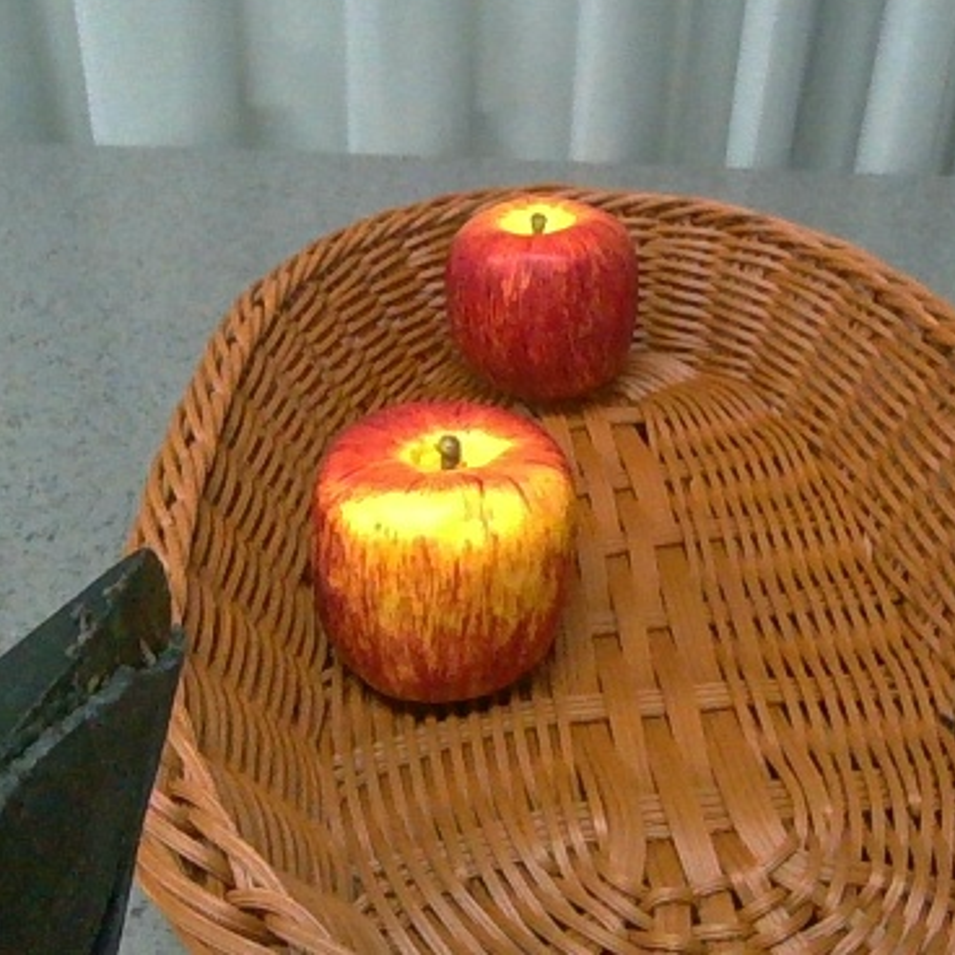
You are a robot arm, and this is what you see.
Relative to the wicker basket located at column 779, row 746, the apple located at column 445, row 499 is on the left in the image.
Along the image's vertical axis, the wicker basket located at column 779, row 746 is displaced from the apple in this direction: down.
